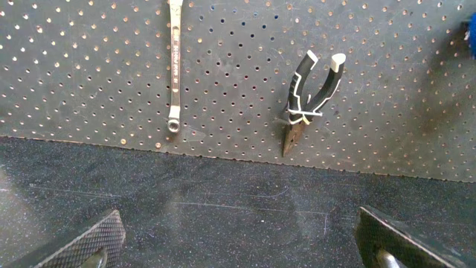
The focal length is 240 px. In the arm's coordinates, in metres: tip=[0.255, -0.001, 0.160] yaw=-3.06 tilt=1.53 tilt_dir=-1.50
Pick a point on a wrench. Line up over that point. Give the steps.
Wrench: pixel (173, 67)
Going straight down, the gripper lands: below the image
Offset right in the image ≈ -0.091 m
Offset up in the image ≈ 0.241 m
Image right, in the arm's axes = (cos(yaw), sin(yaw)) = (cos(-3.06), sin(-3.06)) = (-0.997, -0.082)
Image up, in the arm's axes = (-sin(yaw), cos(yaw)) = (0.082, -0.997)
Move = offset right * image right + offset up * image up = -0.091 * (-0.997, -0.082) + 0.241 * (0.082, -0.997) = (0.110, -0.233) m
Goal = tip + move = (0.255, -0.001) + (0.110, -0.233) = (0.365, -0.234) m
Length of the move = sqrt(0.110^2 + (-0.233)^2) = 0.258 m
Lined up before moving (within 0.02 m)? 0.258 >= 0.02, so no
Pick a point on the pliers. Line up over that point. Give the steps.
Pliers: pixel (296, 117)
Going straight down, the gripper lands: below the image
Offset right in the image ≈ 0.076 m
Offset up in the image ≈ 0.223 m
Image right, in the arm's axes = (cos(yaw), sin(yaw)) = (cos(-3.06), sin(-3.06)) = (-0.997, -0.082)
Image up, in the arm's axes = (-sin(yaw), cos(yaw)) = (0.082, -0.997)
Move = offset right * image right + offset up * image up = 0.076 * (-0.997, -0.082) + 0.223 * (0.082, -0.997) = (-0.057, -0.229) m
Goal = tip + move = (0.255, -0.001) + (-0.057, -0.229) = (0.198, -0.230) m
Length of the move = sqrt((-0.057)^2 + (-0.229)^2) = 0.236 m
Lined up before moving (within 0.02 m)? 0.236 >= 0.02, so no
